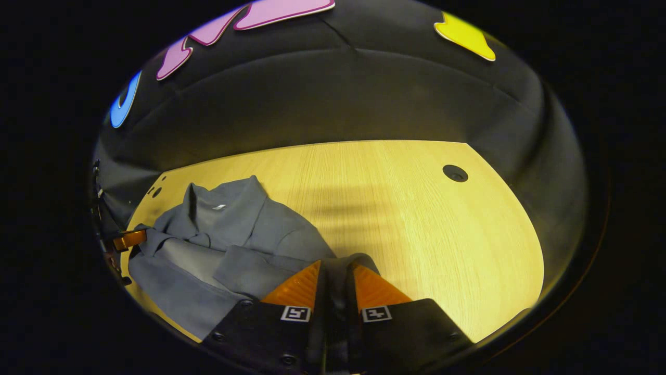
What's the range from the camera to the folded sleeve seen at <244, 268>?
About 15.5 centimetres.
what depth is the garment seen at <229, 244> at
About 18.8 centimetres.
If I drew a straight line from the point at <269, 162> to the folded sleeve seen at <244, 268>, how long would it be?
About 23.5 centimetres.
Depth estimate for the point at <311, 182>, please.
About 26.1 centimetres.
